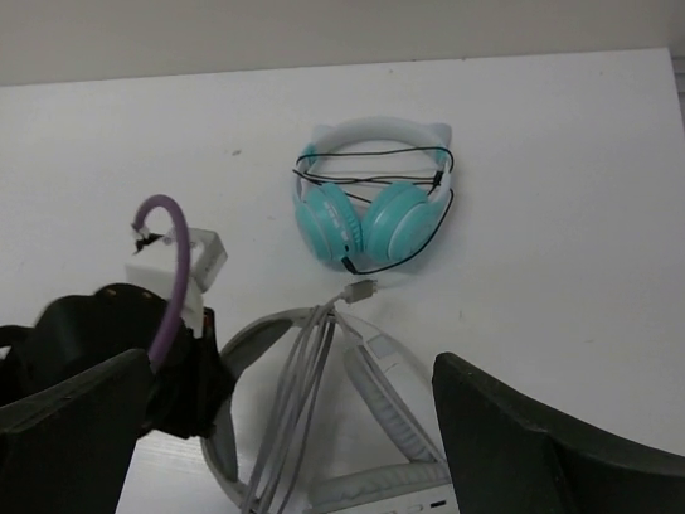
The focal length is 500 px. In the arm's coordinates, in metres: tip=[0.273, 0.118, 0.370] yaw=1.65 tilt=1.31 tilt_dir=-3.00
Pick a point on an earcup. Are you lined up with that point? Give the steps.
Earcup: pixel (390, 481)
Where the gripper would land if lowered vertically: (387, 472)
Gap right in the picture: about 0.009 m
Gap up in the picture: about -0.015 m
Picture right, in the arm's axes = (cos(yaw), sin(yaw)) = (cos(1.65), sin(1.65)) = (-0.079, 0.997)
Picture up, in the arm's axes = (-sin(yaw), cos(yaw)) = (-0.997, -0.079)
Move = gap right * picture right + gap up * picture up = 0.009 * (-0.079, 0.997) + (-0.015) * (-0.997, -0.079) = (0.014, 0.010) m
New position = tip + move = (0.273, 0.118) + (0.014, 0.010) = (0.287, 0.128) m
Distance to move = sqrt(0.014^2 + 0.010^2) = 0.017 m
Lined up (within 0.02 m)? 0.017 < 0.02, so yes
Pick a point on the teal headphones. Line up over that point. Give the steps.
Teal headphones: pixel (404, 214)
Where the gripper would land if lowered vertically: (387, 472)
Gap right in the picture: about 0.036 m
Gap up in the picture: about 0.231 m
Picture right, in the arm's axes = (cos(yaw), sin(yaw)) = (cos(1.65), sin(1.65)) = (-0.079, 0.997)
Picture up, in the arm's axes = (-sin(yaw), cos(yaw)) = (-0.997, -0.079)
Move = gap right * picture right + gap up * picture up = 0.036 * (-0.079, 0.997) + 0.231 * (-0.997, -0.079) = (-0.233, 0.018) m
New position = tip + move = (0.273, 0.118) + (-0.233, 0.018) = (0.040, 0.136) m
Distance to move = sqrt((-0.233)^2 + 0.018^2) = 0.234 m
Lined up already (within 0.02 m)? 0.234 >= 0.02, so no
